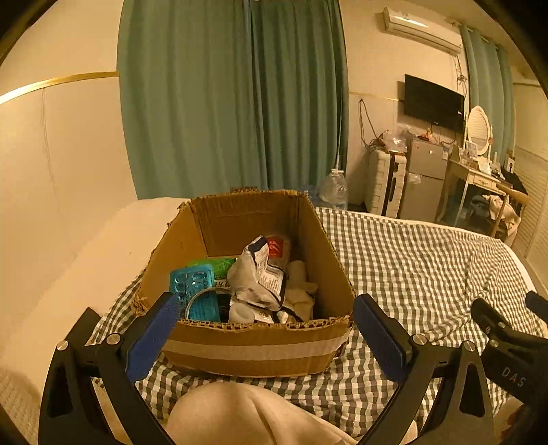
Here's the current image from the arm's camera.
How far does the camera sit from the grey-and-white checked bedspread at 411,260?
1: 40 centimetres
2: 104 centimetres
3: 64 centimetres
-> 1
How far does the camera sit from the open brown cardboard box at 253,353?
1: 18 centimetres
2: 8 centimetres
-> 1
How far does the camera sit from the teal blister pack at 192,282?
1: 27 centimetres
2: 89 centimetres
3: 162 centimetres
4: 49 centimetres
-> 1
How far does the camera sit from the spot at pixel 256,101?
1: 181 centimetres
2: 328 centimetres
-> 1
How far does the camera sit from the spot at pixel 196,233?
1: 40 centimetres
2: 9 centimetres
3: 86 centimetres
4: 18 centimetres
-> 1
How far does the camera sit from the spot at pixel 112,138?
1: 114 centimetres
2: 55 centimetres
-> 2
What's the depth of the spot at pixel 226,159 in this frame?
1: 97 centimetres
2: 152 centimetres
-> 2
